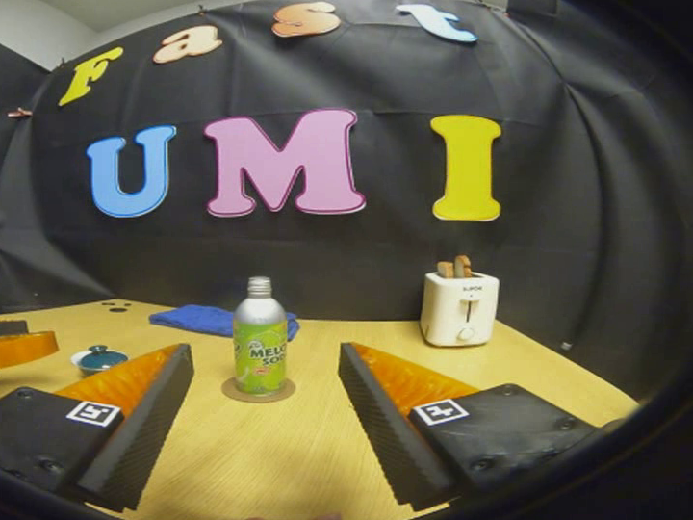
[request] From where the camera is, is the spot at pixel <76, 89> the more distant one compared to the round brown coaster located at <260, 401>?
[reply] Yes.
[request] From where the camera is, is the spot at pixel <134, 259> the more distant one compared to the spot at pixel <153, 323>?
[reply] Yes.
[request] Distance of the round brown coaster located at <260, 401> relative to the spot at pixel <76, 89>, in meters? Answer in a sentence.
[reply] Measured in 3D, the distance from the spot at pixel <76, 89> to the round brown coaster located at <260, 401> is 1.065 m.
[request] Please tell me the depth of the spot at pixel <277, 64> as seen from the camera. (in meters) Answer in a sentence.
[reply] Looking through the camera, the spot at pixel <277, 64> is about 0.553 m away.
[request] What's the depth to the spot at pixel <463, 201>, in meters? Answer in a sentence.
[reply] From where the picture was taken, the spot at pixel <463, 201> is about 0.641 m away.
